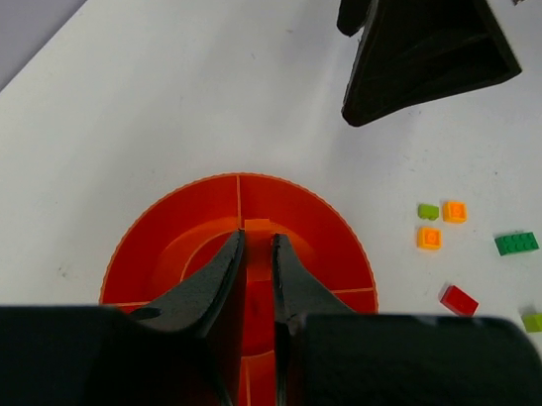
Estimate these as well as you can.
More than 300 millimetres between the camera and the small orange lego seen at [258, 227]? Write 1 for yes and 0 for no. 0
Which is further into the scene, the spot at [535, 184] or the spot at [225, 239]? the spot at [535, 184]
If you stretched a string from the small orange lego seen at [258, 227] straight to the spot at [368, 242], how long would it be? Give it in millimetres. 202 millimetres
Please compute the straight-line distance between the spot at [146, 68] and the spot at [225, 239]. Give it in millimetres. 248 millimetres
